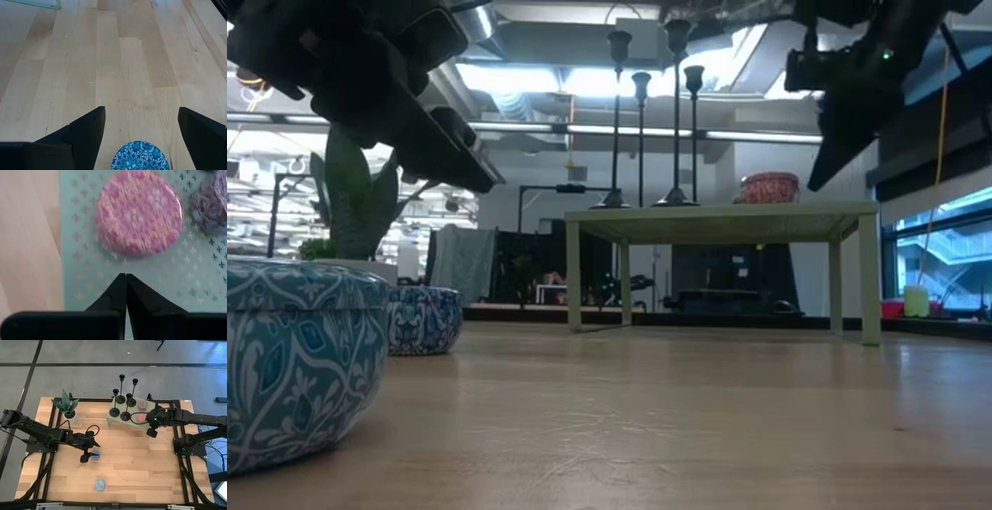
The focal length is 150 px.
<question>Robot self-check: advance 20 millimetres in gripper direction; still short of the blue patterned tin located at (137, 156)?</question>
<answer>yes</answer>
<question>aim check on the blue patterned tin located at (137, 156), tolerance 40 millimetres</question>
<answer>no</answer>
